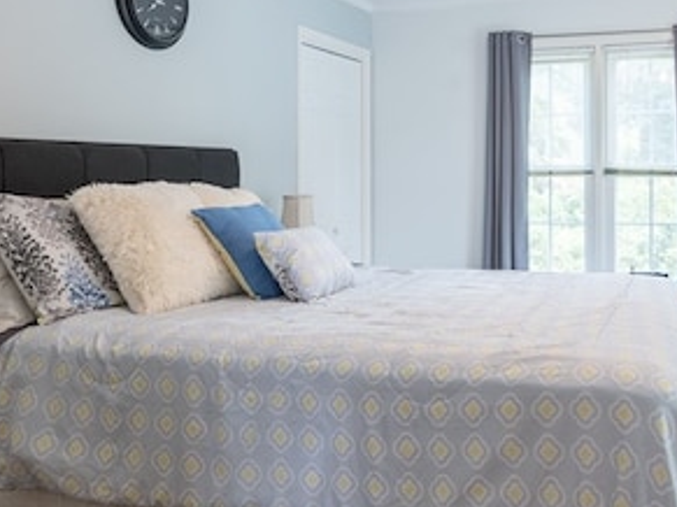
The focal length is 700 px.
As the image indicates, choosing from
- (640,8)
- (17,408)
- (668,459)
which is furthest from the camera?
(640,8)

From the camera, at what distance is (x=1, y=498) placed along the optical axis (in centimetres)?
222

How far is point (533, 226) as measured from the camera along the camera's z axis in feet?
15.6

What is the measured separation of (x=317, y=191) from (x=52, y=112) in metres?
1.98

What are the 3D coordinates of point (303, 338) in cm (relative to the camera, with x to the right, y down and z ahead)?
(-8, 22, 193)

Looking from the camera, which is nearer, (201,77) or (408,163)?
(201,77)

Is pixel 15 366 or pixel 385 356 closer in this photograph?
pixel 385 356

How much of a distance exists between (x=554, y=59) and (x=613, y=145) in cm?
73

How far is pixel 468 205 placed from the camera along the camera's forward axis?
194 inches

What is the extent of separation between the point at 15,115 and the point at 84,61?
1.24 feet

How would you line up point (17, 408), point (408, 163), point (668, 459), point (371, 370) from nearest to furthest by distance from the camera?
point (668, 459), point (371, 370), point (17, 408), point (408, 163)

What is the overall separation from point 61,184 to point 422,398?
1712mm

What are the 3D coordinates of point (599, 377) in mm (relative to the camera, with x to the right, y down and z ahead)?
(579, 278, 1510)

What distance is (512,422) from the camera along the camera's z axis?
1.57 meters

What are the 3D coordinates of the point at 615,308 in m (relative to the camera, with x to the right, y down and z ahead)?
(0.89, 0.18, 2.16)

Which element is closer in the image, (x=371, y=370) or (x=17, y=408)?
(x=371, y=370)

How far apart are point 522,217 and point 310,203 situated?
5.26 feet

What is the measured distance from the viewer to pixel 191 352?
194cm

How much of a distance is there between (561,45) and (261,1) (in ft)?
6.65

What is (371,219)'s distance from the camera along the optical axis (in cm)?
522

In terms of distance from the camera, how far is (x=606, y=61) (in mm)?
4385

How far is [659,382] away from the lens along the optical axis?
147 centimetres

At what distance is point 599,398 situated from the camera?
1485 millimetres
